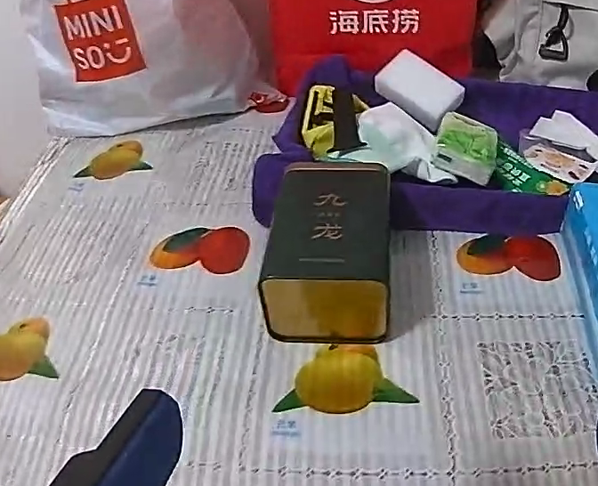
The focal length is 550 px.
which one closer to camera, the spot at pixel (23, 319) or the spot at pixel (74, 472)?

spot at pixel (74, 472)

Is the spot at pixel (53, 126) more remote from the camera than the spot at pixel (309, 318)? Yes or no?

Yes

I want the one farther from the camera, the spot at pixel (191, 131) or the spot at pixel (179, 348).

spot at pixel (191, 131)

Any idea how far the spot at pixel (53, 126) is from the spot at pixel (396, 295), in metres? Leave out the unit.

0.463

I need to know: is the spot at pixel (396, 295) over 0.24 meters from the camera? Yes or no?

Yes

